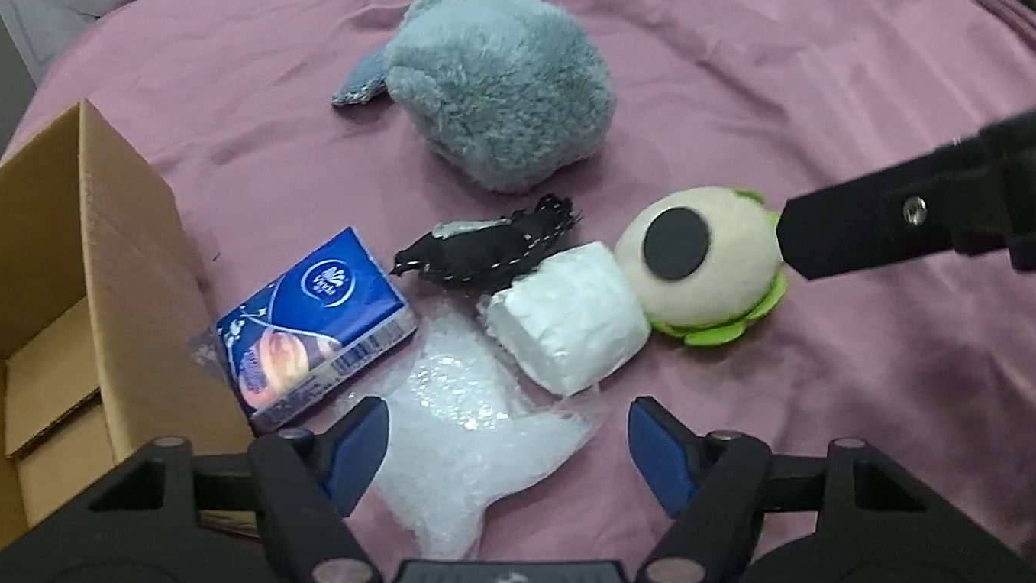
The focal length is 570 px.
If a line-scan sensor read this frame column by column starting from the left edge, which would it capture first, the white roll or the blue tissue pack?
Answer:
the blue tissue pack
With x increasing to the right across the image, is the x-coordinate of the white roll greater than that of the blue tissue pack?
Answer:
yes
